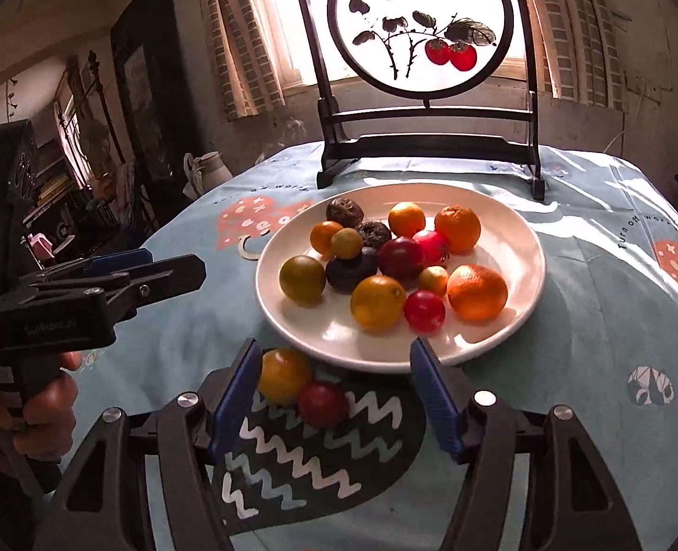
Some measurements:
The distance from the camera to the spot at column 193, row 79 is 114.6 cm.
